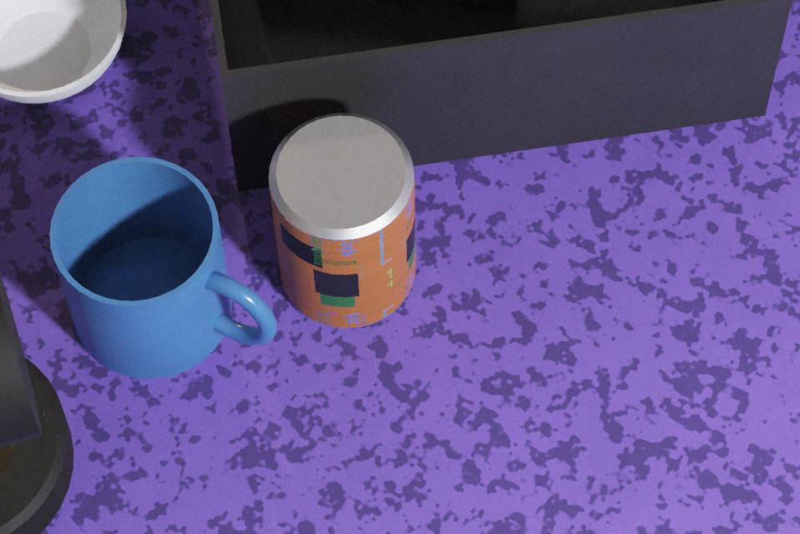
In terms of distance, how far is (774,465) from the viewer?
1261 millimetres

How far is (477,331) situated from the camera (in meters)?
1.30

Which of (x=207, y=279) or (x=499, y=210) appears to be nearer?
(x=207, y=279)

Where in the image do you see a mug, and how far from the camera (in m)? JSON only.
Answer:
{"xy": [146, 255], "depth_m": 1.318}

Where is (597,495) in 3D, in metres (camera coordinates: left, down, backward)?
(-0.103, 0.119, -1.255)

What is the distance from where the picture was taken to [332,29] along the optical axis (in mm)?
1385

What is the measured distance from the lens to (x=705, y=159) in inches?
52.98

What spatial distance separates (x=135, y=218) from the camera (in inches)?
51.25

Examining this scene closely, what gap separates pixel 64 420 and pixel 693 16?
1.273ft

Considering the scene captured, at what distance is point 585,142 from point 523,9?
0.09 m

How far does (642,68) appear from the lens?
50.81 inches

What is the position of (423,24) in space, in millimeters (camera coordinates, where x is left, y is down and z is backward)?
(-14, -139, -1385)

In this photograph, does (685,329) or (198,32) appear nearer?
(685,329)

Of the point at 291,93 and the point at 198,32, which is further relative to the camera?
the point at 198,32

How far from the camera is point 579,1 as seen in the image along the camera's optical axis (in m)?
1.39

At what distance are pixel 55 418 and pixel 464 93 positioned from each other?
0.28 meters

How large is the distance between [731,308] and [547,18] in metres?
0.21

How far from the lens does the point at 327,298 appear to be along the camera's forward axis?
1.27 m
